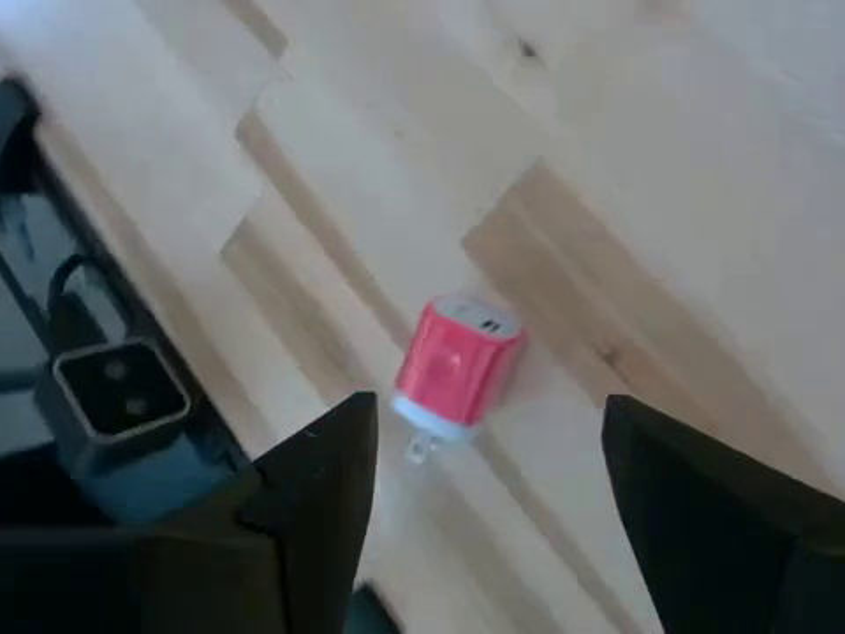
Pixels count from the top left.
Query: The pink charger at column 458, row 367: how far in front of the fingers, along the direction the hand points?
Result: Estimated 5.0 centimeters.
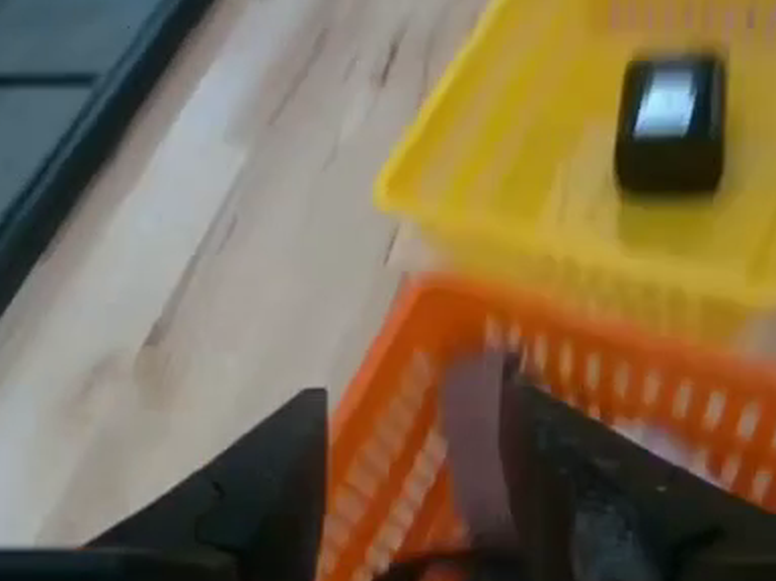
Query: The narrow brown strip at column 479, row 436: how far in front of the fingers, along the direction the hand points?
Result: Estimated 4.5 centimeters.
